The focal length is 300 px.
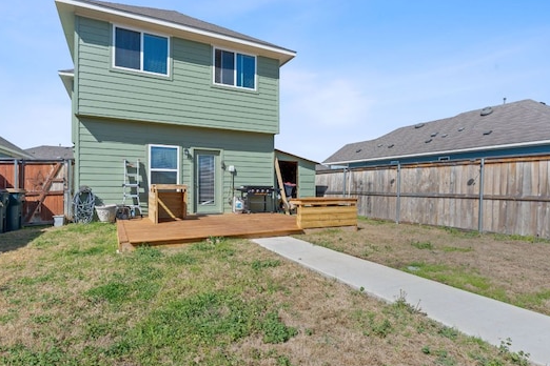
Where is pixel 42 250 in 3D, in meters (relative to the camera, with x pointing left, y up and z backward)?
(4.19, -1.23, -5.13)

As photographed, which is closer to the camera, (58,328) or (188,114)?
(58,328)

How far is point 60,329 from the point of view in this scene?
253 cm

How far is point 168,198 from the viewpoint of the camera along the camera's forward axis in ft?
24.1

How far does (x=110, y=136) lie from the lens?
8194 mm

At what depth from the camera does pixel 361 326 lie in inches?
110

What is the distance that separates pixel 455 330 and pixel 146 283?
132 inches

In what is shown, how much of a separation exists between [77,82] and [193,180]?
400 cm

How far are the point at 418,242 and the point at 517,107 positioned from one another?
534 inches

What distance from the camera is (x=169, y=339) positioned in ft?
7.94

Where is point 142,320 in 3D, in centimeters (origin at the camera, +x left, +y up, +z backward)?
(126, -130, -273)

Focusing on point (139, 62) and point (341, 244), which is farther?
point (139, 62)

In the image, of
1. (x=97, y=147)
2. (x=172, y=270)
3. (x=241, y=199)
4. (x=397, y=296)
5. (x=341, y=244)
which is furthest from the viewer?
(x=241, y=199)

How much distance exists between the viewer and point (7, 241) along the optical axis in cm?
589

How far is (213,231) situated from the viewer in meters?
6.04

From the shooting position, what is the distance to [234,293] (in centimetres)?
338

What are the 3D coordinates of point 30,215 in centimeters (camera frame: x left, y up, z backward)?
(700, -92, -814)

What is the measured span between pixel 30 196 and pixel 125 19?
5.64 m

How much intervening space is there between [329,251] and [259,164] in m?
5.49

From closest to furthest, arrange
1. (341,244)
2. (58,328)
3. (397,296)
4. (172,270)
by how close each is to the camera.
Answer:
(58,328) → (397,296) → (172,270) → (341,244)

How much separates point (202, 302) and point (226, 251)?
2.03 meters

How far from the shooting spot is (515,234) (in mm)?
8029

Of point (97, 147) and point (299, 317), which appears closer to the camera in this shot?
point (299, 317)
